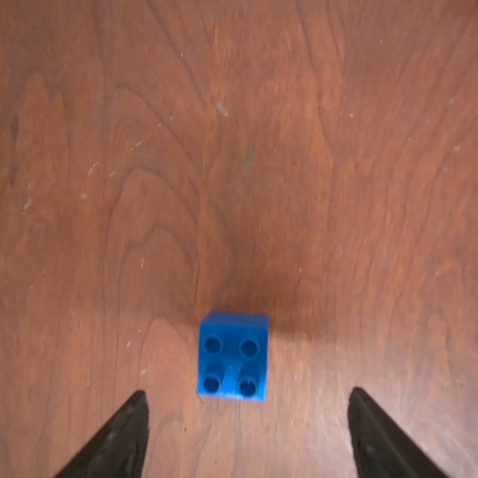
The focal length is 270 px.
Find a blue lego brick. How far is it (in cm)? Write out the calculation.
Location: (232, 356)
Endpoints: (198, 355), (267, 357)
Span in pixels = sqrt((267 - 198)^2 + (357 - 355)^2) = 69 px
Actual span: about 3.1 cm
Depth = focal length * actual span / span in pixels = 270 * 3.1 / 69 = 12.1 cm
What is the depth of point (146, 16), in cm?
13.9
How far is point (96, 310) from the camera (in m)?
0.147
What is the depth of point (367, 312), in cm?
13.2
